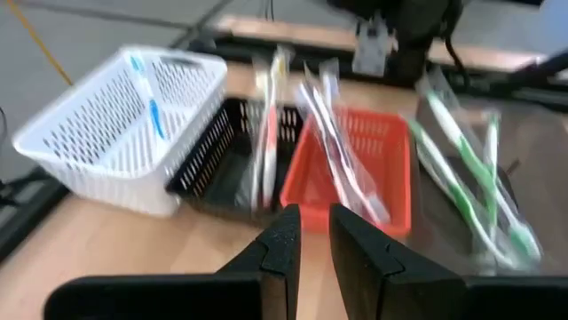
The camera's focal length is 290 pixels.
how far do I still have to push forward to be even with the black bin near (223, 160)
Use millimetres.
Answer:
Approx. 236 mm
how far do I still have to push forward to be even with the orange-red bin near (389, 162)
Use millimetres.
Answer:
Approx. 228 mm
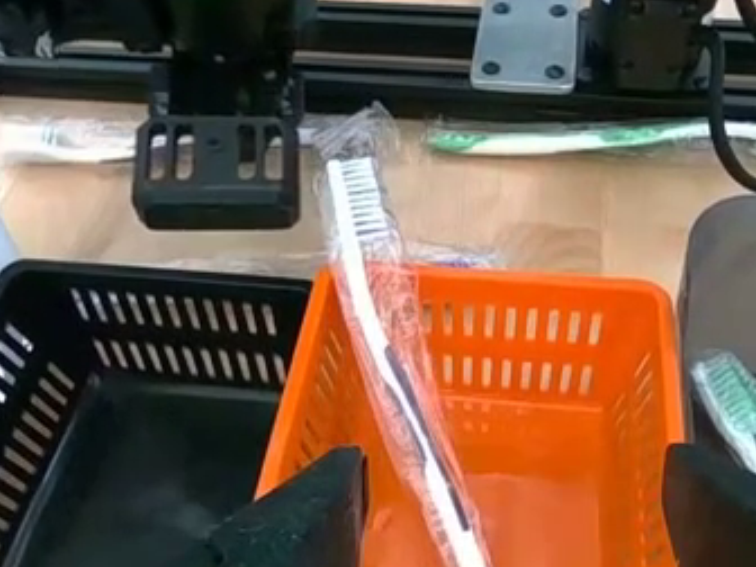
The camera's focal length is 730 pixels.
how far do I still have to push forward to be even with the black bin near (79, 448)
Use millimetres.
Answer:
Approx. 137 mm
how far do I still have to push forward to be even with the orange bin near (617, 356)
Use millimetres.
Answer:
Approx. 131 mm
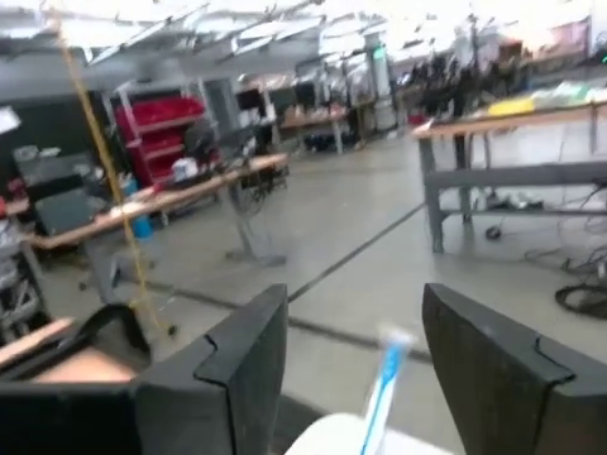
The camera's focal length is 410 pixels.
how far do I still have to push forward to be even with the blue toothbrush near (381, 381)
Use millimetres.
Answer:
Approx. 128 mm
